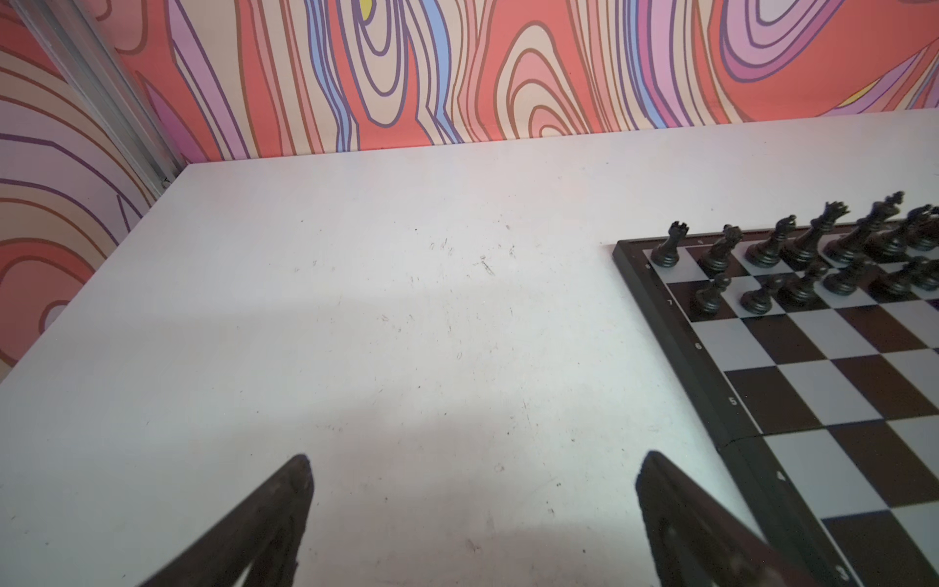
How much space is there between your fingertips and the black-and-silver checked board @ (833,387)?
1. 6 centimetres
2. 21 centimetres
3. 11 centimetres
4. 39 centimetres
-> 2.
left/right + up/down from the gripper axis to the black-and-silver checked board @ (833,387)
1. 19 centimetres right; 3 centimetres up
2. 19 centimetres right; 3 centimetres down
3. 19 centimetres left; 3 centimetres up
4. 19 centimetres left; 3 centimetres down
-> 2.
